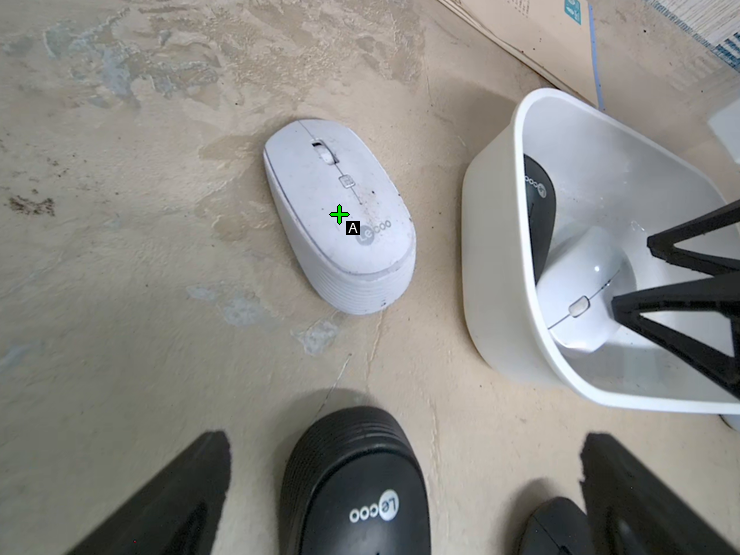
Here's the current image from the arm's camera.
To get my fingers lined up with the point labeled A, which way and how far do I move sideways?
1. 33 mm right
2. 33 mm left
2.
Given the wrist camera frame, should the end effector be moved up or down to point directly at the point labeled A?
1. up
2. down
1.
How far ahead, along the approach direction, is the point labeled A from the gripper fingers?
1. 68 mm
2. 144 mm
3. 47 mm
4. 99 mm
4.
